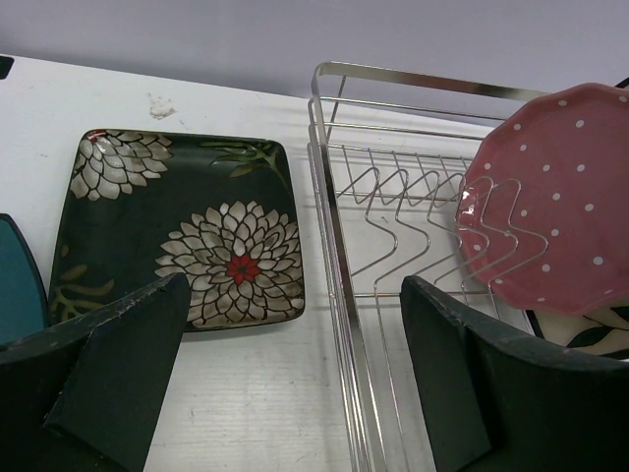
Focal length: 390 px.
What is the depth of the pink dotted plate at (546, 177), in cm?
35.0
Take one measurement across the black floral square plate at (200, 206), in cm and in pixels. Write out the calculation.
Real span: about 19.5 cm
Edge pixels: (60, 225), (298, 237)
Span in pixels = sqrt((298 - 60)^2 + (237 - 225)^2) = 238 px
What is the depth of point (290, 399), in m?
0.304
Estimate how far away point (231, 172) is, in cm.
38.2
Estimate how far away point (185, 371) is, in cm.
29.6
